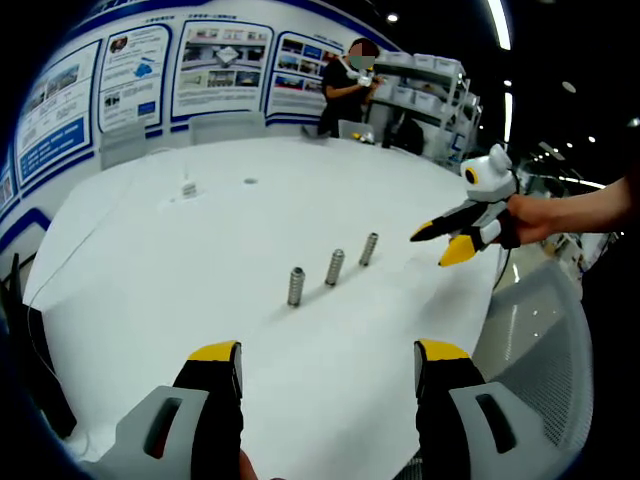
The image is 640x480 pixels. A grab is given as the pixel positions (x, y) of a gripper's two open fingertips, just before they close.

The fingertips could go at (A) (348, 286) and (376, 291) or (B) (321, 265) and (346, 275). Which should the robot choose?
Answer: B

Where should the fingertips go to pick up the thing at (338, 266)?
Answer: [[325, 263], [343, 276]]

